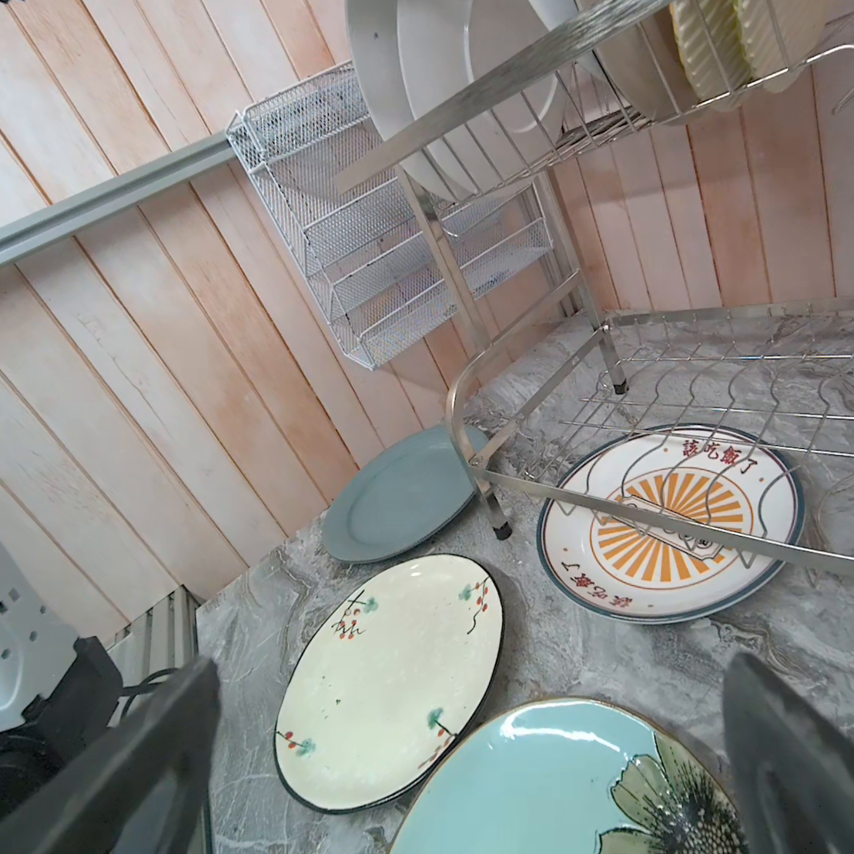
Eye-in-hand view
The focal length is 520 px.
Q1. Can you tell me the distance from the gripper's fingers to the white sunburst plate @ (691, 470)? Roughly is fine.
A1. 0.42 m

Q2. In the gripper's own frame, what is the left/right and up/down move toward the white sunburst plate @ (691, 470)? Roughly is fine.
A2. 0.19 m right, 0.18 m down

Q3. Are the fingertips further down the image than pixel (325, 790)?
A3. no

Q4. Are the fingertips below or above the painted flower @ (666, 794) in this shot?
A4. above

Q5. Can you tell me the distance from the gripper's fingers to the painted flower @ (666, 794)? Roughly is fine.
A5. 0.24 m

